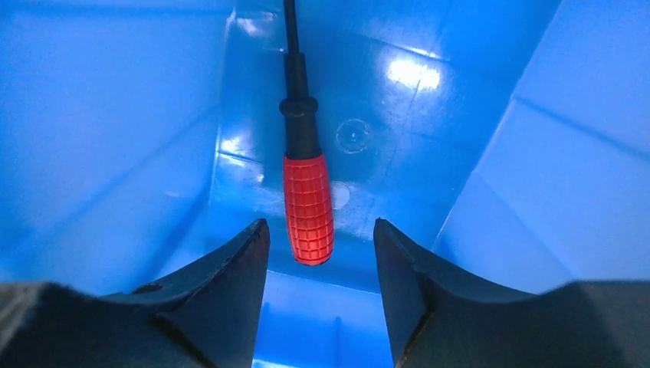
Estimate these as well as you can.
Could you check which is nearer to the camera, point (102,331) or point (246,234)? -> The closer one is point (102,331).
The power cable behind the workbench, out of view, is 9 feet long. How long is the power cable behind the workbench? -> 9 feet
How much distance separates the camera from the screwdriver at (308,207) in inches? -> Depth: 6.2 in.
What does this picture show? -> A tool with a red and black handle, which looks like a screwdriver, lies in a blue plastic bin between two dark gripper fingers.
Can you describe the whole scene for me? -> The view looks down into a shiny blue plastic container with sloping sides and bright light reflections on its floor. A tool with a ridged red grip and a black upper section and shaft lies inside, with the shaft running out of the top of the frame. Two black gripper fingers reach in from the bottom corners.
